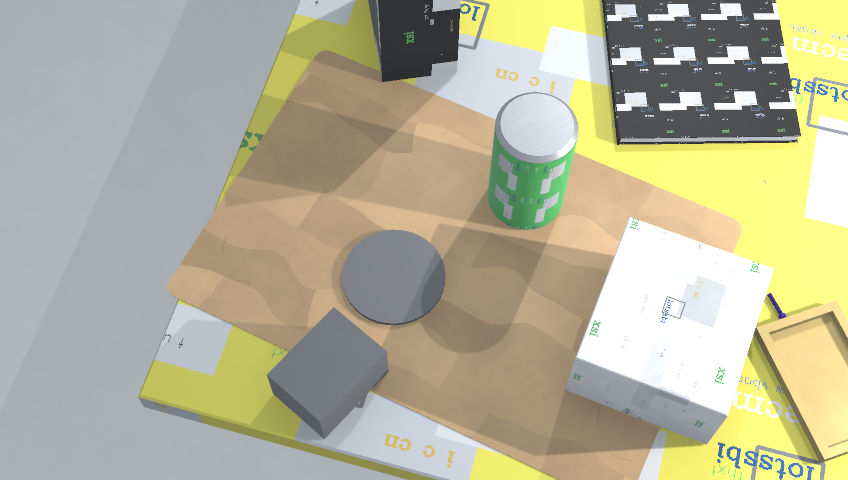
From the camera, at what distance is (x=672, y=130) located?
1.06 meters

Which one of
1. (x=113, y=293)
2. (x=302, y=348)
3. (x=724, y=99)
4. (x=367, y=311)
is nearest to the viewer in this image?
(x=302, y=348)

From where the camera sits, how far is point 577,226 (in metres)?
1.02

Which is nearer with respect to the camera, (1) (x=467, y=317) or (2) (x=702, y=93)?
(1) (x=467, y=317)

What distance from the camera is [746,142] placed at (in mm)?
1063

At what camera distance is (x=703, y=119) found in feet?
3.48

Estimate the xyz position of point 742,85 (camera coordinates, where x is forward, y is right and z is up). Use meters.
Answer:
(1.078, 0.292, 0.141)

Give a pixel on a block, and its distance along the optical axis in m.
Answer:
(328, 372), 0.915 m

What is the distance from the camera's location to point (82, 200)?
211.0cm

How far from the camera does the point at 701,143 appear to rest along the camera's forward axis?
1.06 m

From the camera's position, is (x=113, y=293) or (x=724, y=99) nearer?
(x=724, y=99)

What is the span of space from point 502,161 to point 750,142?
0.866 feet

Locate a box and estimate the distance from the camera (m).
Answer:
[670, 331], 0.901 m

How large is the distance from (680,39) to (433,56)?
23.5cm

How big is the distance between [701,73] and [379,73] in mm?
297

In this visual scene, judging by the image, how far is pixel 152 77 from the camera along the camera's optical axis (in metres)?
2.23

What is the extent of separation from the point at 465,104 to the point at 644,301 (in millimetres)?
275

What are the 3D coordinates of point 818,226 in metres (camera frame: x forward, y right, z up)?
(1.026, 0.344, 0.012)

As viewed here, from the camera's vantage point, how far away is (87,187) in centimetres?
212.2
